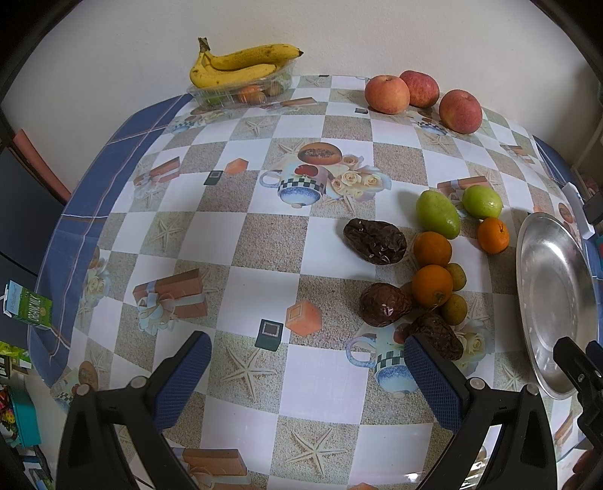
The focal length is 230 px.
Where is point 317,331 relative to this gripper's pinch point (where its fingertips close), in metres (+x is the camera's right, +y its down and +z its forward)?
(0.010, 0.020, 0.056)

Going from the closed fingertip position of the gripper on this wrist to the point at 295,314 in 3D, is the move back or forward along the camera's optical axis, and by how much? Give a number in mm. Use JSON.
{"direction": "forward", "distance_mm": 64}

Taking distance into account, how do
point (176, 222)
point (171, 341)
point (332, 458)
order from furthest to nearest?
point (176, 222)
point (171, 341)
point (332, 458)

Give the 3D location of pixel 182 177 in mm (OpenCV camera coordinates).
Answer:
(-172, -123, 274)

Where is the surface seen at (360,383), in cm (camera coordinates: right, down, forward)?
(4.4, 9.6, 16.7)

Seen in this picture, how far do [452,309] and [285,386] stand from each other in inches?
6.08

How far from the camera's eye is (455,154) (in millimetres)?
251

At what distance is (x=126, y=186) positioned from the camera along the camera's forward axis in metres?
0.288

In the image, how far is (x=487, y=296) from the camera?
184mm

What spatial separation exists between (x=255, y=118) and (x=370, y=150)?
0.189 m

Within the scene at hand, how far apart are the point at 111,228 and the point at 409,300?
0.395 metres

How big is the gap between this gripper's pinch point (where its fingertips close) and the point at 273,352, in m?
0.070

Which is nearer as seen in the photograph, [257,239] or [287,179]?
[257,239]

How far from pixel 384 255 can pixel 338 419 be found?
14.1 centimetres

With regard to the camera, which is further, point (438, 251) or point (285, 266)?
point (285, 266)

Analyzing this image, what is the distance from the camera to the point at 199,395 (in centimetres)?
17.0

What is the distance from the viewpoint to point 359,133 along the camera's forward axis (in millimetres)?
273

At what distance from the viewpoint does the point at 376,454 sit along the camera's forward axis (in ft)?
0.461

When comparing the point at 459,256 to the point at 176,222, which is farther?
the point at 176,222

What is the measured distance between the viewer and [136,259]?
9.04 inches

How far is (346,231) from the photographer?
0.206m

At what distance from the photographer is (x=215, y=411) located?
16.5 cm

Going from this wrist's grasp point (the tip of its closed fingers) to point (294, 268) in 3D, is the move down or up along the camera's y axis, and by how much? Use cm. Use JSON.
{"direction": "up", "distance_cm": 3.2}

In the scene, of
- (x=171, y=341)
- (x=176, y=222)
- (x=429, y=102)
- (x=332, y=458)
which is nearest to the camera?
(x=332, y=458)

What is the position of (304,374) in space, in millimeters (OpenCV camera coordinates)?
(-1, 88, 174)

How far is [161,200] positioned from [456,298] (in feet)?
1.174

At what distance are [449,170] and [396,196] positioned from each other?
0.098 meters
